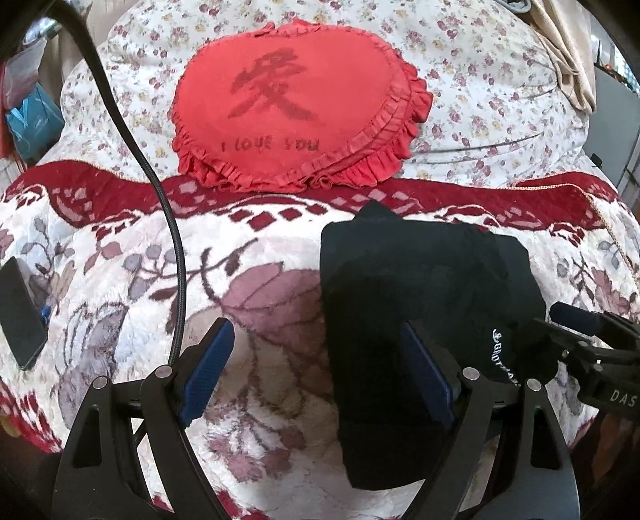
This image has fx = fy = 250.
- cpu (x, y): Not in frame.
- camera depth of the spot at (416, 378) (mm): 88
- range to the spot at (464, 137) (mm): 387
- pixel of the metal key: Not in view.
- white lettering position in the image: (497, 356)
